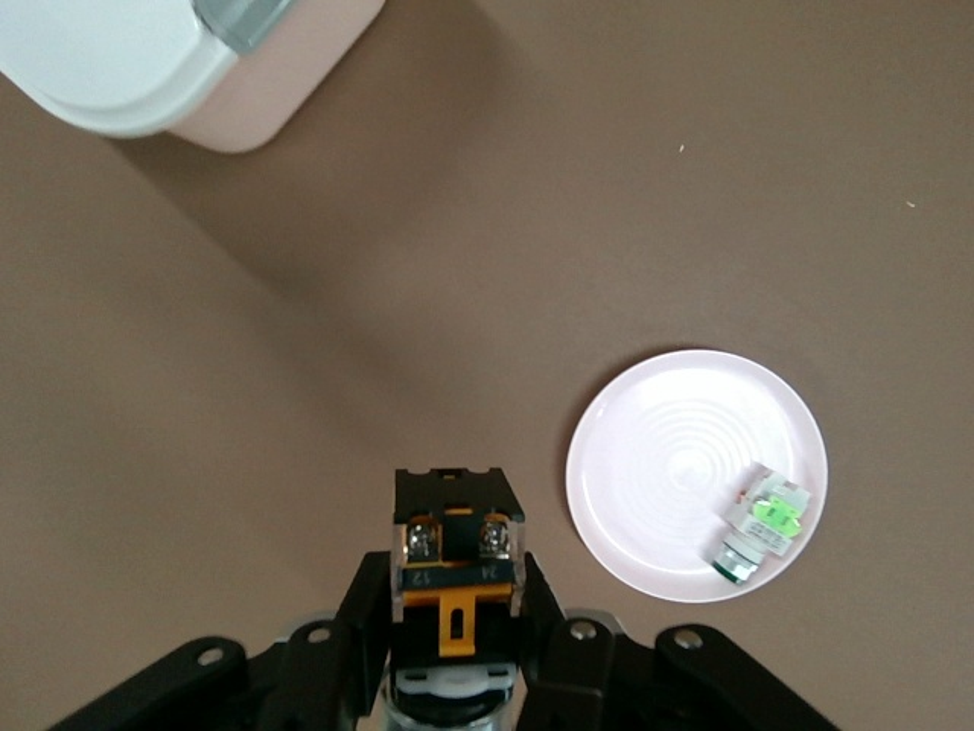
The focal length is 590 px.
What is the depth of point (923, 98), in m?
0.409
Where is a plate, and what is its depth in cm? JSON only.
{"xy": [667, 445], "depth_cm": 43.2}
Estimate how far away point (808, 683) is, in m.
0.444
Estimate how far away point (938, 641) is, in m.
0.437
